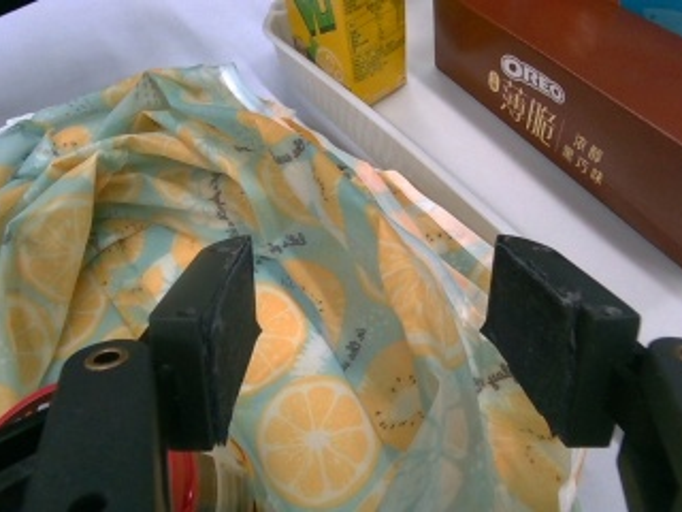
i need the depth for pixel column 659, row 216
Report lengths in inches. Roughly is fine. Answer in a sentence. The camera is 8 inches from pixel column 659, row 216.
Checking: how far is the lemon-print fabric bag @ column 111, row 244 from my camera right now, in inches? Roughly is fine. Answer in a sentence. That's 10 inches.
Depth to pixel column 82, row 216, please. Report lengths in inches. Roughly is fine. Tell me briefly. Depth: 9 inches.
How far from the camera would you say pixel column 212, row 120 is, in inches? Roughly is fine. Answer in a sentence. Its depth is about 8 inches.
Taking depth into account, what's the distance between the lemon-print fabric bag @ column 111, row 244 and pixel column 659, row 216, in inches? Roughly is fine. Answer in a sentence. The distance is about 10 inches.
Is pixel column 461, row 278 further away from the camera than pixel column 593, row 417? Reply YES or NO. YES.
